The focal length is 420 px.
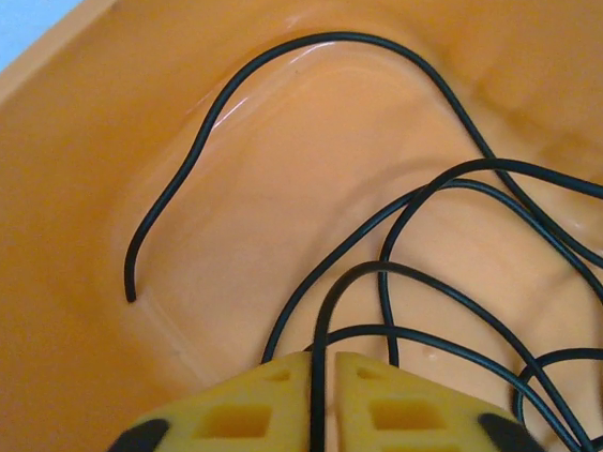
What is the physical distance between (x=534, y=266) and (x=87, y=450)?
0.14 metres

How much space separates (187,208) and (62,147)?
0.147 feet

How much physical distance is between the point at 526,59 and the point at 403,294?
8.0cm

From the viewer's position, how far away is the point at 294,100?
0.479 feet

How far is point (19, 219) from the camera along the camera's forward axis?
106 mm

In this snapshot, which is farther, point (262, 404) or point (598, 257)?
point (598, 257)

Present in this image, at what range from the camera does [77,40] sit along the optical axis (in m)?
0.09

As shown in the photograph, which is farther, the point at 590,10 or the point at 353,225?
the point at 353,225

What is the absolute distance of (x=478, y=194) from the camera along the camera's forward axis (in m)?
0.14

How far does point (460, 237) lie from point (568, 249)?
0.118 feet

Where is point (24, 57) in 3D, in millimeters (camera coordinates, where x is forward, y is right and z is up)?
(91, -60, 36)

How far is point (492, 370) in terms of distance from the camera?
0.429 feet

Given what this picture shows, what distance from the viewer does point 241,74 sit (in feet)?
0.43

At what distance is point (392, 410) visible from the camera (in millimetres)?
72

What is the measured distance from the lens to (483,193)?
14.0 centimetres

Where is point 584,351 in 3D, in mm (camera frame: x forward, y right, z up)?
(129, 89, -40)

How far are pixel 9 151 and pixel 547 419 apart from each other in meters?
0.17

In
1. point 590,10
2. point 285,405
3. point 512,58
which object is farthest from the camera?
point 512,58

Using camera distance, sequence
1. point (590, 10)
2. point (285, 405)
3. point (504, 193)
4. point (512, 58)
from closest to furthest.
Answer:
point (285, 405) → point (590, 10) → point (512, 58) → point (504, 193)

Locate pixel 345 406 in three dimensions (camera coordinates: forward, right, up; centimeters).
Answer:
(6.8, 0.7, -2.9)

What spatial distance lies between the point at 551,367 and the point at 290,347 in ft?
0.28

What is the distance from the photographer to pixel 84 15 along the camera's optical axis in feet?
0.30

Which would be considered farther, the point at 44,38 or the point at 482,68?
the point at 482,68
